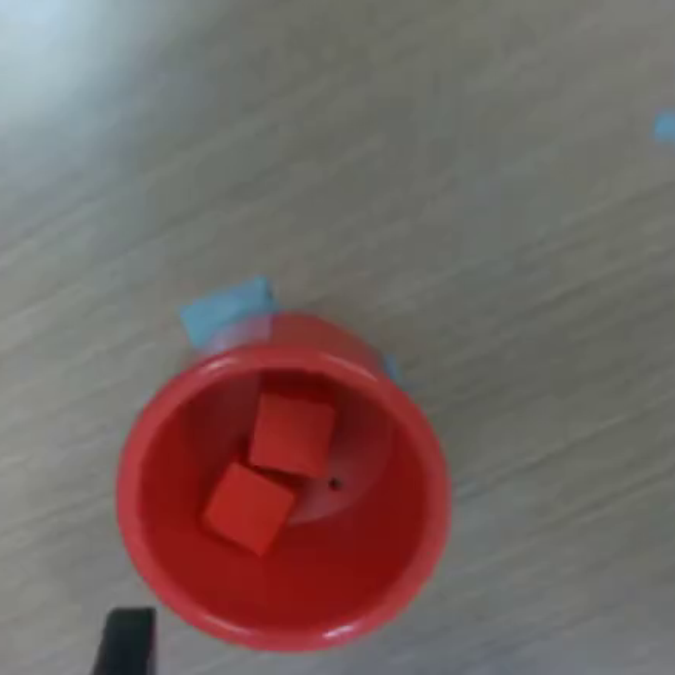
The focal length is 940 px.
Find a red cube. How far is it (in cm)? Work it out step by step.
Pixel: (248, 509)
Opposite edges: (214, 491), (281, 526)
Size in the image = √((281 − 214)² + (526 − 491)²) = 76 px
Real size ≈ 2.5 cm
Distance = focal length × real size / size in the image = 940 × 2.5 / 76 = 30.9 cm
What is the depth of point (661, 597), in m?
0.350
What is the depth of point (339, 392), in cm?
32.9
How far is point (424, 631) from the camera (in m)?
0.360
